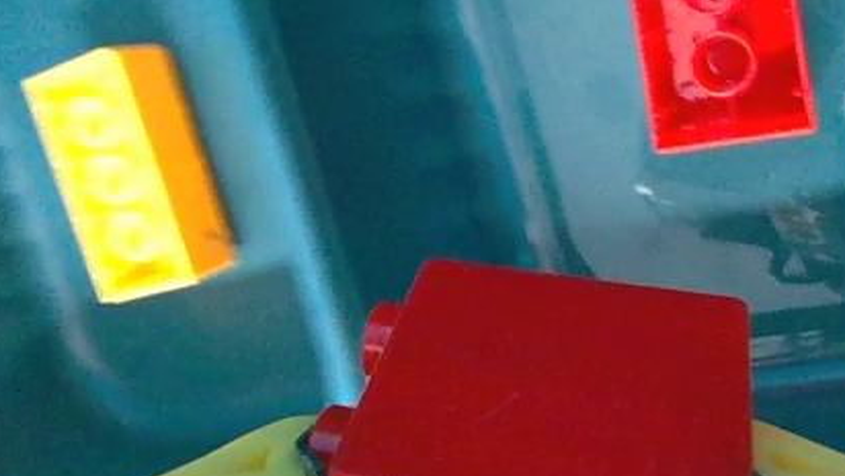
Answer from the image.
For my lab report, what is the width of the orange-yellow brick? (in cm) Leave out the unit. 3.8
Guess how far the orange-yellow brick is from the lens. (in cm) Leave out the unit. 20.9
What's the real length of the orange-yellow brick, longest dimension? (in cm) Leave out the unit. 6.5
